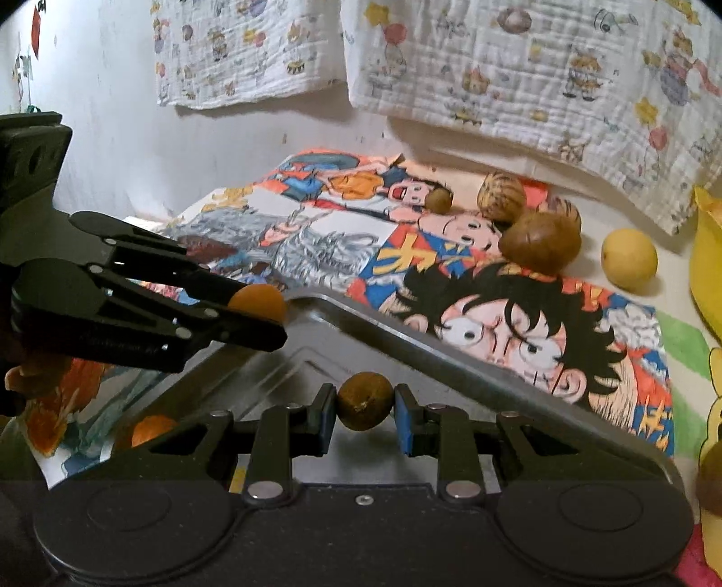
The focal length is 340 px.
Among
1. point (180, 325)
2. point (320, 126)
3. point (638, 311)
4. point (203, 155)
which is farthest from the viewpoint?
point (203, 155)

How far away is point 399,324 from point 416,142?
0.917 ft

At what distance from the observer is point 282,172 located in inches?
16.91

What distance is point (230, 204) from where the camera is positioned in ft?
1.185

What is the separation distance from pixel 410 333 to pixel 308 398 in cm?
7.4

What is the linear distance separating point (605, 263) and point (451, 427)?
0.266 m

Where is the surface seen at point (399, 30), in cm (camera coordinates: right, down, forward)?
(3.7, -30.0, 26.6)

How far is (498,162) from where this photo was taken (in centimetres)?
35.2

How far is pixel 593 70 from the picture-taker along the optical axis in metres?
0.214

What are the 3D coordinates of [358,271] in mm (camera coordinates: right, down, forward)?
(-6, -34, 279)

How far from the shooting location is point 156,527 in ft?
0.129

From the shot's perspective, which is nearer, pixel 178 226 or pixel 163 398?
pixel 163 398

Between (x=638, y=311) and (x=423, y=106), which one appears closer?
(x=638, y=311)

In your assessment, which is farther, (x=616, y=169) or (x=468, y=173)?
(x=468, y=173)

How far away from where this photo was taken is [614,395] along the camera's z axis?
0.175m

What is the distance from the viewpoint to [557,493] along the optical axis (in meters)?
0.049

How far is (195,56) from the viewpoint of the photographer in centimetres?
43.3

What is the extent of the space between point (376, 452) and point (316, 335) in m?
0.094

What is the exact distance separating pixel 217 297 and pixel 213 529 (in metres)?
0.171

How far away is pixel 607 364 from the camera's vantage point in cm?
19.4

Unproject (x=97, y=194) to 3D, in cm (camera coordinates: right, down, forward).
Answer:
(-120.4, -52.7, 109.3)

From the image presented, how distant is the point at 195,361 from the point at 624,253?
1.147ft

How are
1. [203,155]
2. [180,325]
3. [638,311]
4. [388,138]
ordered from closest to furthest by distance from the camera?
[180,325], [638,311], [388,138], [203,155]
